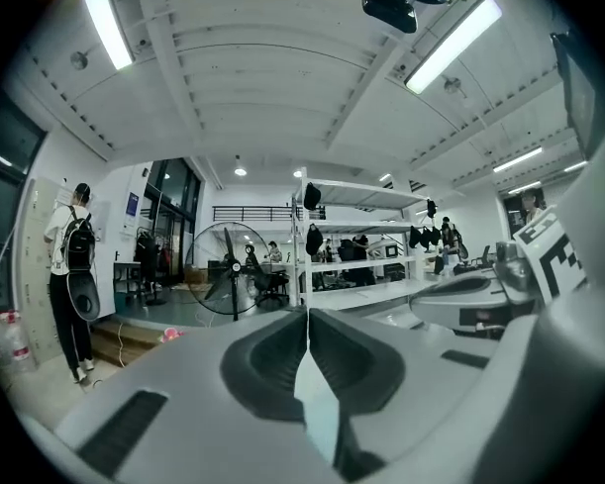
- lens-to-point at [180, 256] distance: 4.39 m
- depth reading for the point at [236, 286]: 1.23 m
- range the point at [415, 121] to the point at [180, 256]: 6.94 m
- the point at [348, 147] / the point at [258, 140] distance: 1.44 m
